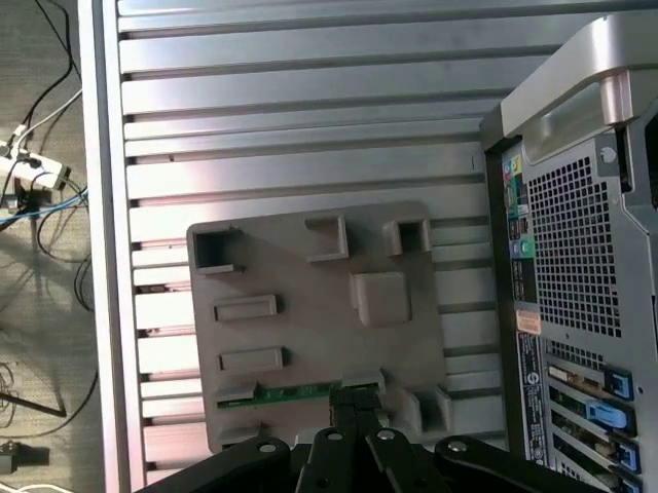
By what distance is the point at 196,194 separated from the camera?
1.233ft

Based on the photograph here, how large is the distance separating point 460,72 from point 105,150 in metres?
0.34

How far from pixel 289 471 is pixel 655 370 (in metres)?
0.21

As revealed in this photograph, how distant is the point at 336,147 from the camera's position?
37.9 cm

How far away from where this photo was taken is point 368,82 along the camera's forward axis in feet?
1.25

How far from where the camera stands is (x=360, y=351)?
14.33 inches

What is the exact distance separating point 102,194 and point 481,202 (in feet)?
1.15

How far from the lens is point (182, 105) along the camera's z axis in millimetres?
377

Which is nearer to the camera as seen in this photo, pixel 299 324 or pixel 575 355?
pixel 575 355

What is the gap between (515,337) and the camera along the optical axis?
1.170 ft

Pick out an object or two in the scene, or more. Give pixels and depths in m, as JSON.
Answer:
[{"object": "fixture plate", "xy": [309, 309], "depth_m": 0.364}]

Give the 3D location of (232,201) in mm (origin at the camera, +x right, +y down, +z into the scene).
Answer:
(-86, -47, 374)

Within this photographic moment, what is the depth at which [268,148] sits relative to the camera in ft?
1.24

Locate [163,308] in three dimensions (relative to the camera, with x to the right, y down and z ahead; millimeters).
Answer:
(-148, 51, 369)

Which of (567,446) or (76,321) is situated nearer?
(567,446)

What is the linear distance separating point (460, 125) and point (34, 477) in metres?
1.47

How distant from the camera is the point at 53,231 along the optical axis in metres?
1.20

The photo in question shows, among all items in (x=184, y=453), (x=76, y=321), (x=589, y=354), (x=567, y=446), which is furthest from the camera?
(x=76, y=321)
